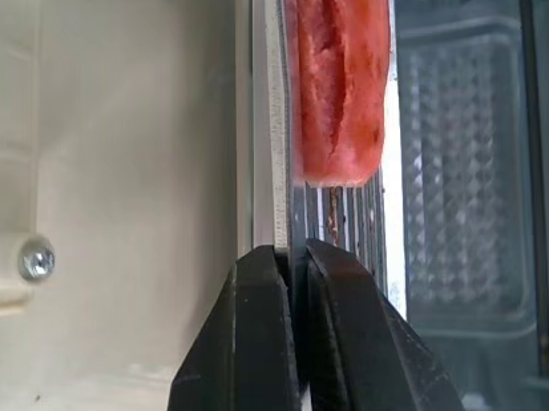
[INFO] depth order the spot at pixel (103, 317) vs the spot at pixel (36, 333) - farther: The spot at pixel (103, 317).
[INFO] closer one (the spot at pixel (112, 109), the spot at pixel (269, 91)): The spot at pixel (269, 91).
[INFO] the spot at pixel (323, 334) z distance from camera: 7.0 centimeters.
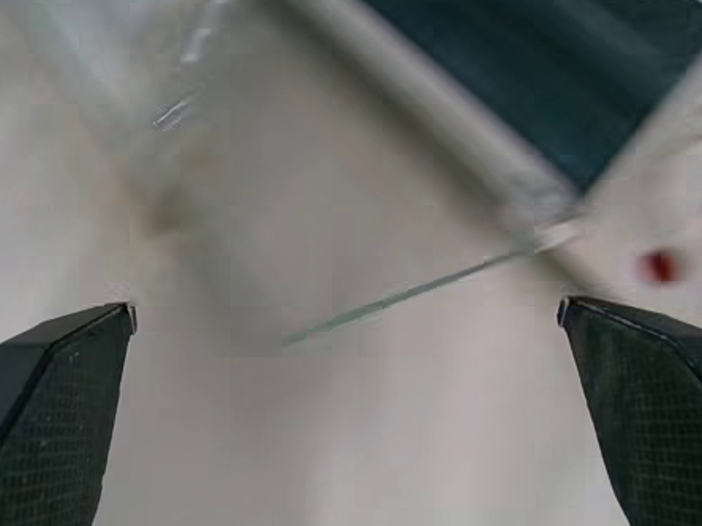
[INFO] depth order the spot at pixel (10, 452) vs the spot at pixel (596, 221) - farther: The spot at pixel (596, 221).
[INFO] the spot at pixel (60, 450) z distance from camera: 7.1 centimeters.
